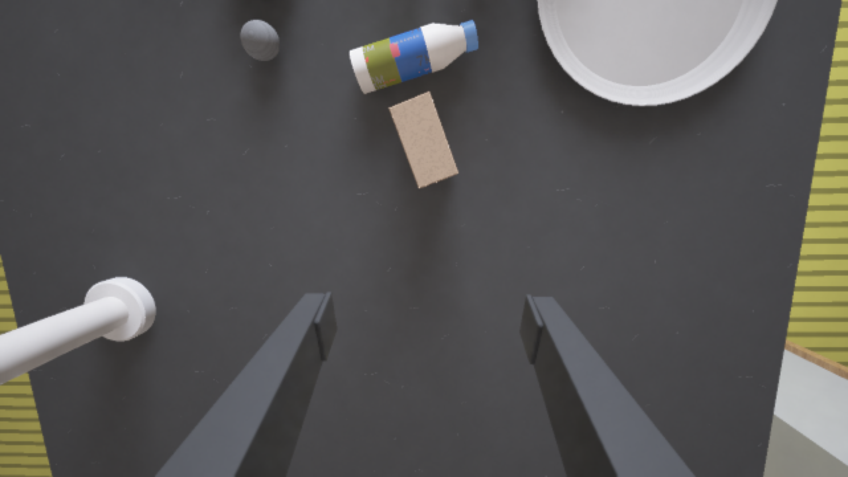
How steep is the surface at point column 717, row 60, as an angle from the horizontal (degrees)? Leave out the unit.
26
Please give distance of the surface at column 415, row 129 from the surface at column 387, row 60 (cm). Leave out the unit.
12
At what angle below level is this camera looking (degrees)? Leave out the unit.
80
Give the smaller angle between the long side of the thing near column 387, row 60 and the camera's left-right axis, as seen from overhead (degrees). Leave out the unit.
16
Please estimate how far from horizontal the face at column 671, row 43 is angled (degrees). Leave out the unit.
0
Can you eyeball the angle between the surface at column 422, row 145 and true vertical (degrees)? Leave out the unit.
90
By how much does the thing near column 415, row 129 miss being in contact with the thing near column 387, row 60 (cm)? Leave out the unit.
4
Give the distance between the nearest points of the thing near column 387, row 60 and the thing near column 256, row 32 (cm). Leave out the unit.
9
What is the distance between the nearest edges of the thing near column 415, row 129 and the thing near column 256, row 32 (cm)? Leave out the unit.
17
